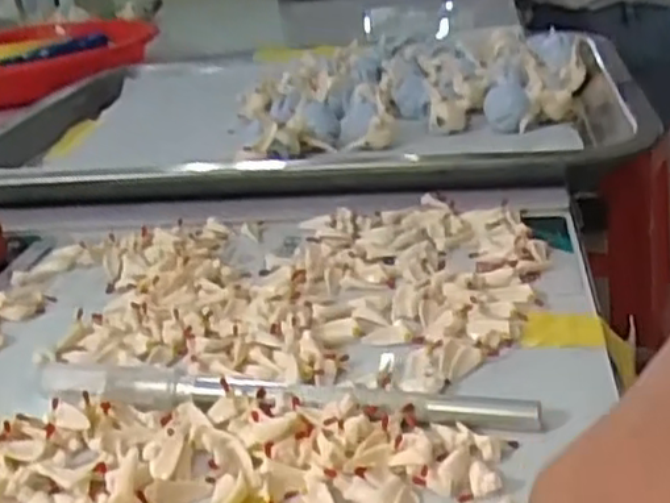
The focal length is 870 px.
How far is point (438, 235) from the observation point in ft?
1.123

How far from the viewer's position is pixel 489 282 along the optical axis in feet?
0.992

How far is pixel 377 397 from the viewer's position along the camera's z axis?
240 mm

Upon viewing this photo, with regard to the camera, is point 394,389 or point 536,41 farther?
point 536,41

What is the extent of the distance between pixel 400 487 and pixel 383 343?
0.235ft

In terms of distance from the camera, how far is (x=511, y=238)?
1.072 ft

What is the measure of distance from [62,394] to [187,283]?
0.230 ft

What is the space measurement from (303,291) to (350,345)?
0.129ft

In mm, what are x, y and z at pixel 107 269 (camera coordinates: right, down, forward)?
(-91, 7, 350)

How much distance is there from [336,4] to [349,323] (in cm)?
81.8

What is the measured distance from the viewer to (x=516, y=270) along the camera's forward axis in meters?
0.304

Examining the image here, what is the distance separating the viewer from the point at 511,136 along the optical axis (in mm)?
448

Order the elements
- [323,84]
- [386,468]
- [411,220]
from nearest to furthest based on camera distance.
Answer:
[386,468] < [411,220] < [323,84]

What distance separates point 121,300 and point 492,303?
0.133m

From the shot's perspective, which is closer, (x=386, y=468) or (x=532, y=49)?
(x=386, y=468)

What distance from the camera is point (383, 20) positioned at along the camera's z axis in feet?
3.487

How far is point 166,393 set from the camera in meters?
0.253

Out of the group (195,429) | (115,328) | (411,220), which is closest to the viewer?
(195,429)

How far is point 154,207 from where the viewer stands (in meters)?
0.415

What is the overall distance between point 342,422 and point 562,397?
64mm

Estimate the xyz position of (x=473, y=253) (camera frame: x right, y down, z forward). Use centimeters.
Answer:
(5.2, 0.1, 33.0)

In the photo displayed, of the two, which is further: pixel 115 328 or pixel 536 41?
pixel 536 41

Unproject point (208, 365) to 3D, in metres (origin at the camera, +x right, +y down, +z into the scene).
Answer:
(-0.039, 0.035, 0.270)
